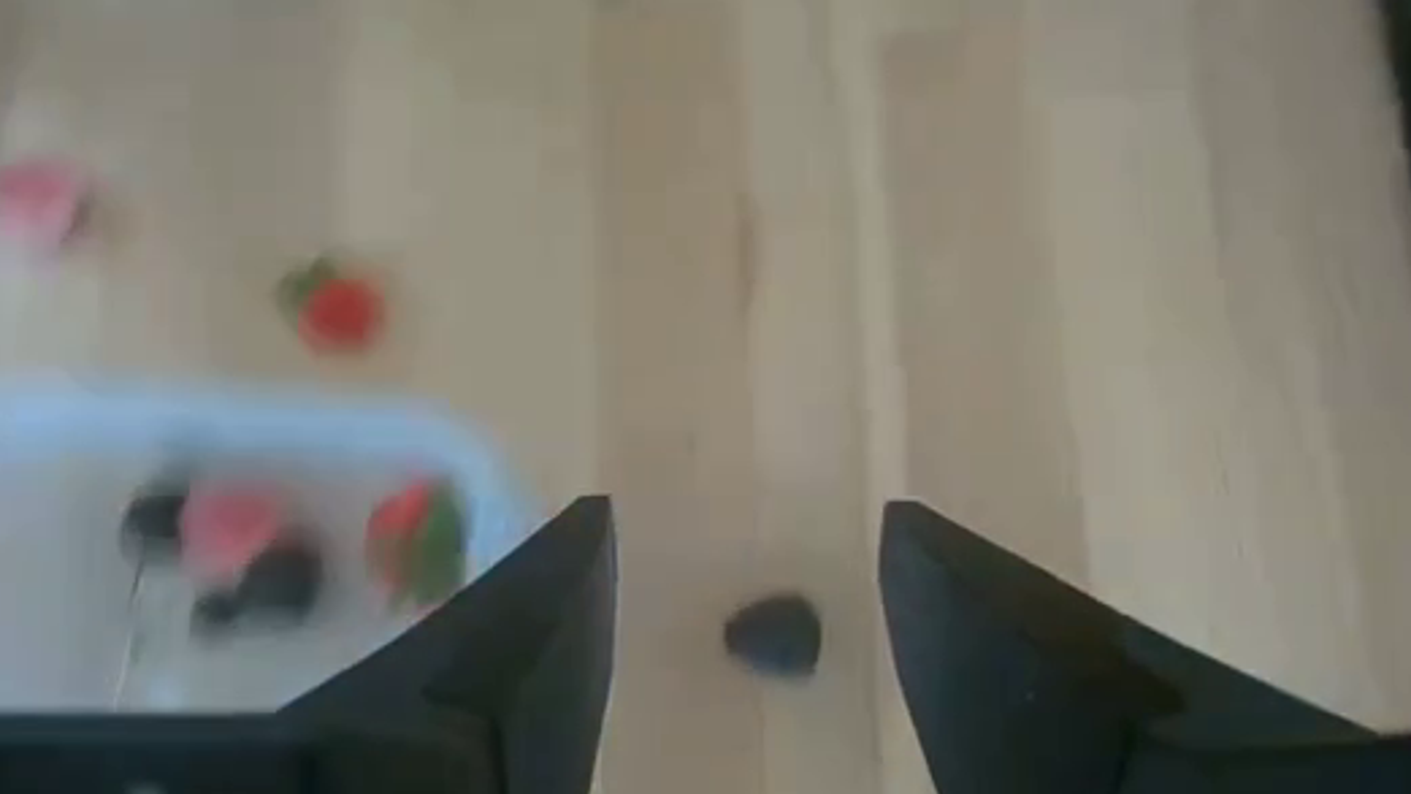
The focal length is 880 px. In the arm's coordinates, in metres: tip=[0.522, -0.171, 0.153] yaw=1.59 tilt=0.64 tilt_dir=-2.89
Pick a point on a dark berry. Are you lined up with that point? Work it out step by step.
Dark berry: at (773, 635)
Spot straight below the gripper: (791, 618)
Offset right in the image ≈ -0.005 m
Offset up in the image ≈ -0.005 m
Image right, in the arm's axes = (cos(yaw), sin(yaw)) = (cos(1.59), sin(1.59)) = (-0.019, 1.000)
Image up, in the arm's axes = (-sin(yaw), cos(yaw)) = (-1.000, -0.019)
Move = offset right × image right + offset up × image up = -0.005 × (-0.019, 1.000) + (-0.005) × (-1.000, -0.019) = (0.005, -0.005) m
Goal = tip + move = (0.522, -0.171) + (0.005, -0.005) = (0.527, -0.176) m
Length of the move = √(0.005² + (-0.005)²) = 0.007 m
Lined up (within 0.02 m)? 0.007 < 0.02, so yes
